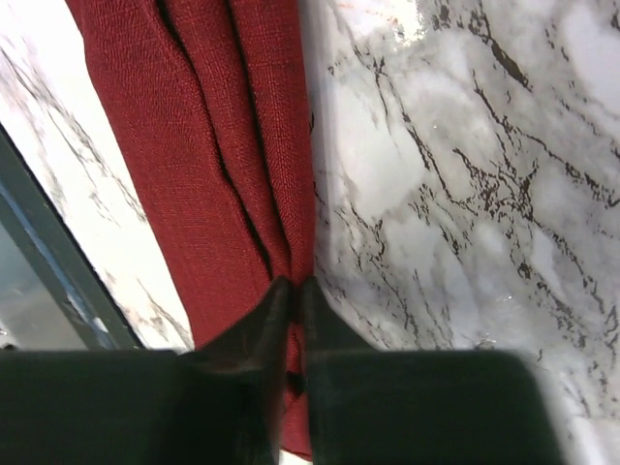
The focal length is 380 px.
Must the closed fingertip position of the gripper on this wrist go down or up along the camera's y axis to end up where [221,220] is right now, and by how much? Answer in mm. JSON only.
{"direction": "up", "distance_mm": 25}

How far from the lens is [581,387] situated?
0.11 meters

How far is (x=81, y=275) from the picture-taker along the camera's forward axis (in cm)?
32.1

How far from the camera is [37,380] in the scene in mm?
33

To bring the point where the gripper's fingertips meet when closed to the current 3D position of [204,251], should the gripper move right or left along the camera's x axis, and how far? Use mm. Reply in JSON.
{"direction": "left", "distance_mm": 41}

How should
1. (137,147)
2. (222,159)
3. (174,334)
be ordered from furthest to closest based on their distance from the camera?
1. (174,334)
2. (137,147)
3. (222,159)

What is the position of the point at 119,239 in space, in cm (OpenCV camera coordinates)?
(-12.3, 0.3, 24.1)

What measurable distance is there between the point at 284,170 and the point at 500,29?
6.6cm

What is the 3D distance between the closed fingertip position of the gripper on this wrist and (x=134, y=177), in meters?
0.09

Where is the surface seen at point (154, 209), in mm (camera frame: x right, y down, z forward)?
(-70, -11, 169)

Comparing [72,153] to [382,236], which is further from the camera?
[72,153]

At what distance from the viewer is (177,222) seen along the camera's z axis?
0.540 feet

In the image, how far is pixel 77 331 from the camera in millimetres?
400

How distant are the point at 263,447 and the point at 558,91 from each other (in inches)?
3.72

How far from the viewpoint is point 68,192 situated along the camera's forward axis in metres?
0.25

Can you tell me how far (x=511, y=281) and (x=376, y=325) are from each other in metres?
0.06

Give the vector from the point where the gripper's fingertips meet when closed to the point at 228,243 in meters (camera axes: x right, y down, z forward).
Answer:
(-0.028, -0.016, 0.005)

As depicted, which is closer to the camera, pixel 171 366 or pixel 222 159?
pixel 171 366

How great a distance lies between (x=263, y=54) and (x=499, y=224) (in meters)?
0.08

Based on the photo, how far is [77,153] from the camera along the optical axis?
21.8cm

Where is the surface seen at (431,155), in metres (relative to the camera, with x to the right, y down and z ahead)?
(0.033, -0.022, 0.104)

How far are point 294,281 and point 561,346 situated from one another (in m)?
0.09

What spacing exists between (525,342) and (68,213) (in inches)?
11.37

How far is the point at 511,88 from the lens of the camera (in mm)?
86

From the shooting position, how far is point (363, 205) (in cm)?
12.5

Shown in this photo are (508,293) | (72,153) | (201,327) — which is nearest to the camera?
(508,293)
